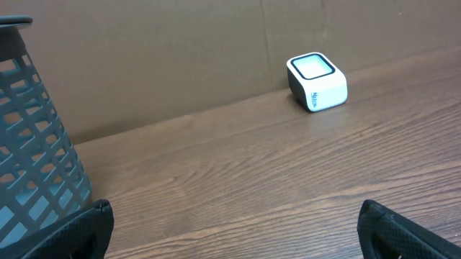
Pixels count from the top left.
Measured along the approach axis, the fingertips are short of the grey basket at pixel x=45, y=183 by 13 cm.
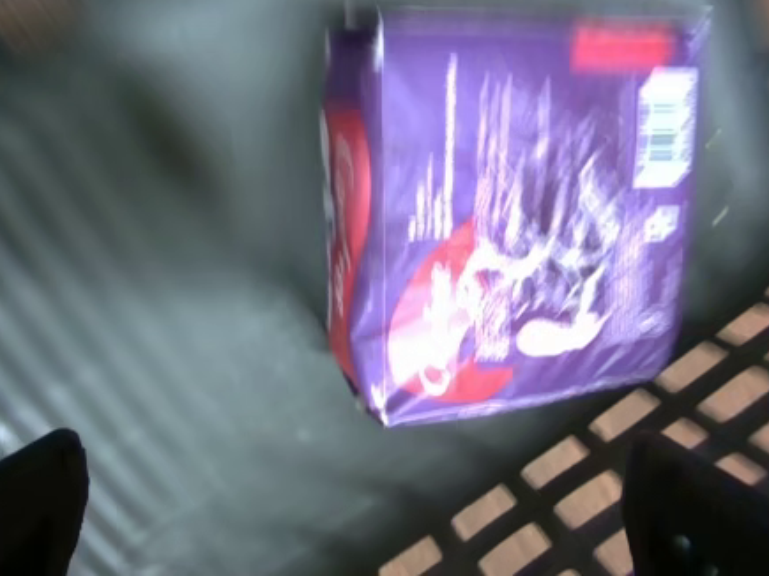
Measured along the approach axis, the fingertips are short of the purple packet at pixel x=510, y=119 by 10 cm.
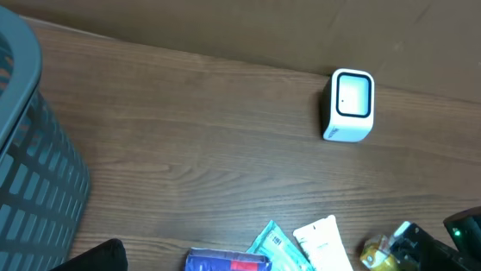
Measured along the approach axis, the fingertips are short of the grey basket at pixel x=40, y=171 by 17 cm.
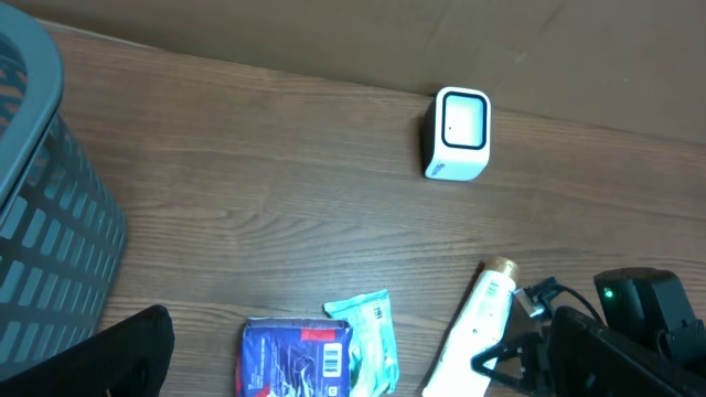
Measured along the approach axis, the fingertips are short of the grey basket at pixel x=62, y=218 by 18 cm.
